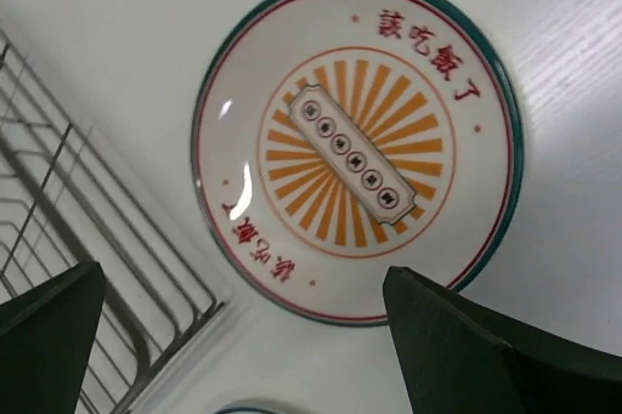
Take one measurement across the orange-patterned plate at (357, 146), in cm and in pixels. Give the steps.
Real span ≈ 20.2 cm
Opposite edges: (203, 212), (508, 78)
Span in pixels = √((508 - 203)² + (212 - 78)²) = 333 px
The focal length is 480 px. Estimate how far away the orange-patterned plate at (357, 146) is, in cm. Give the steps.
Depth = focal length · real span / span in pixels = 480 · 20.2 / 333 = 29.1 cm
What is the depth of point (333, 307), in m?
0.304
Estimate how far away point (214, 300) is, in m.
0.361
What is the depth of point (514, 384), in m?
0.076
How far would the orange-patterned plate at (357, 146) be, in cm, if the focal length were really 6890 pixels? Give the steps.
Depth = focal length · real span / span in pixels = 6890 · 20.2 / 333 = 418.0 cm
